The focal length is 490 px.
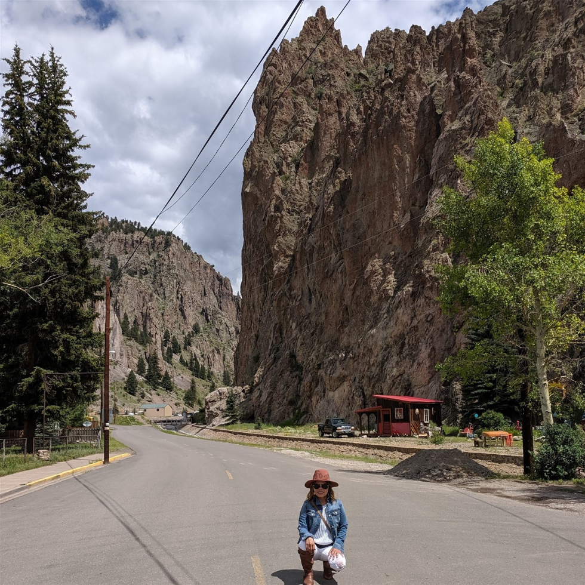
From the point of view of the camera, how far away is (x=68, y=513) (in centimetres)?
988

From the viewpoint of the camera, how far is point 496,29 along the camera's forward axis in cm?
6025

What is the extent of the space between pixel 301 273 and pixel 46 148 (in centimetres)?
4369

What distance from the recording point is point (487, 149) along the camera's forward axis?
16828 mm

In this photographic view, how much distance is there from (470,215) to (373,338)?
33.4 meters

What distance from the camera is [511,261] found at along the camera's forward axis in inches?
585

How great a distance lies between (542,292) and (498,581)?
11.3 metres

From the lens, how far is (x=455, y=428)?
1320 inches

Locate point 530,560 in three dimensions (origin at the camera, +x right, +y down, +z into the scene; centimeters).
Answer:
(294, 332, 607)

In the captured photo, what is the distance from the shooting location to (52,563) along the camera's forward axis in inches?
243

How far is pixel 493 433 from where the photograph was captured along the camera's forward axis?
22.8m

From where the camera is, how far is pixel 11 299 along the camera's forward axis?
89.3 feet

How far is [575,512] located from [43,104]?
3359cm

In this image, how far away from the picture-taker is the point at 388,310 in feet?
161

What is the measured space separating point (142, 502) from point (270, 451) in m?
20.6

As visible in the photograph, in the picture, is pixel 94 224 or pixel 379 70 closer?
pixel 94 224

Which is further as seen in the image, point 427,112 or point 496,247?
point 427,112

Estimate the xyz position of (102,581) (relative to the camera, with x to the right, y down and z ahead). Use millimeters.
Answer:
(-2076, 3169, 5383)

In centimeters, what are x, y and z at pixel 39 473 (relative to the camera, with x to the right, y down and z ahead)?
(-931, 663, 1805)

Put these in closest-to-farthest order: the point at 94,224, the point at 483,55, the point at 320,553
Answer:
the point at 320,553 → the point at 94,224 → the point at 483,55

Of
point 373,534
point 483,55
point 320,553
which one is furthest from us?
point 483,55

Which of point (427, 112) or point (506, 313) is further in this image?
point (427, 112)

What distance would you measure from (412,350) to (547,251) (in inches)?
1142
